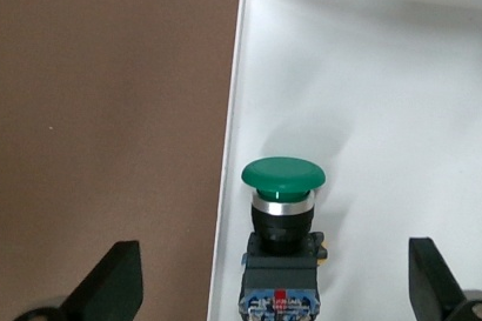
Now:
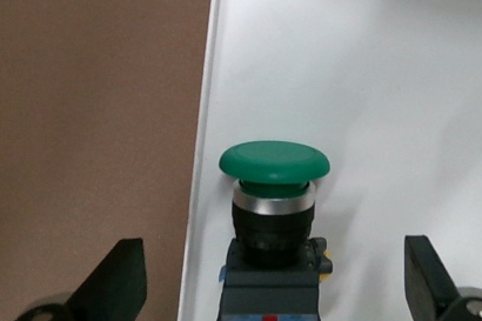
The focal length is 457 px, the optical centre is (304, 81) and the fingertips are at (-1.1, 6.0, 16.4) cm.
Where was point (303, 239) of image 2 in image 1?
[306, 233]
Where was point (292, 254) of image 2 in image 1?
[297, 244]
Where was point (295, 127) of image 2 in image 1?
[300, 145]
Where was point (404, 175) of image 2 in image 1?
[386, 183]
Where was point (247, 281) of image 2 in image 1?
[263, 264]
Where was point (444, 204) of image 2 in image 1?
[418, 206]
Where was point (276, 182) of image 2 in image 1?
[284, 191]
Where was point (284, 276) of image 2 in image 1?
[290, 260]
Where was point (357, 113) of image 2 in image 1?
[349, 135]
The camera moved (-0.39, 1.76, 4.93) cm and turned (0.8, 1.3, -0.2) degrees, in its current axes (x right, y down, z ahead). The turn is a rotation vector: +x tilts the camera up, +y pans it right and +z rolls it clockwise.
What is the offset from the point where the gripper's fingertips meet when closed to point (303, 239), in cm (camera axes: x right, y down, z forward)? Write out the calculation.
Match in image 1: (306, 233)
Lens distortion: small
With the camera's turn undone = (306, 233) rotated by (-0.8, -1.3, 0.2) degrees = (295, 240)
Parallax in x = 295 − 303 = -8 px, too small to triangulate
Depth by eye ≈ 15.7 cm
Right of the camera = (x − centre x) × depth / focal length = (303 − 304) × 15.7 / 457 = 0.0 cm
Down from the camera = (y − centre y) × depth / focal length = (239 − 81) × 15.7 / 457 = 5.4 cm
From the fingertips = (right, down, depth) − fingertips = (0.0, 5.4, 15.7) − (-1.1, 6.0, 16.4) = (1.1, -0.6, -0.7) cm
Would the fingertips close on that exact spot? yes
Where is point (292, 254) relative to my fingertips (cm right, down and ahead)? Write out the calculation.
Match in image 1: (297, 244)
Lens distortion: small
With the camera's turn undone = (297, 244) rotated by (-0.8, -1.3, 0.2) degrees = (286, 251)
Parallax in x = 286 − 292 = -6 px, too small to triangulate
Depth by eye ≈ 15.4 cm
Right of the camera = (x − centre x) × depth / focal length = (292 − 304) × 15.4 / 457 = -0.4 cm
Down from the camera = (y − centre y) × depth / focal length = (254 − 81) × 15.4 / 457 = 5.8 cm
From the fingertips = (right, down, depth) − fingertips = (-0.4, 5.8, 15.4) − (-1.1, 6.0, 16.4) = (0.7, -0.2, -1.0) cm
Would the fingertips close on that exact spot? yes
